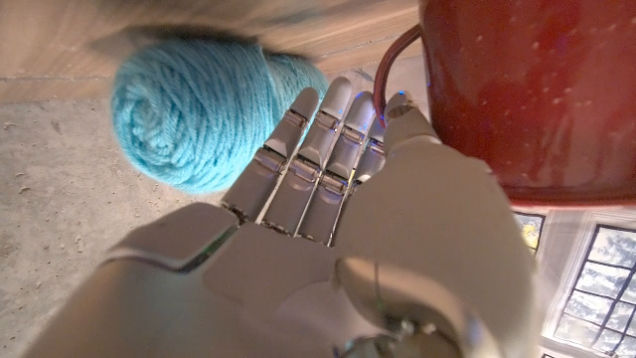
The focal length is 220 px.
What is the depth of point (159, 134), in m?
0.128
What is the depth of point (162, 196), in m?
0.470
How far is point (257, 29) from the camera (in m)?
0.153
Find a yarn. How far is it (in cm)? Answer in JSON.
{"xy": [194, 119], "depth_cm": 12.9}
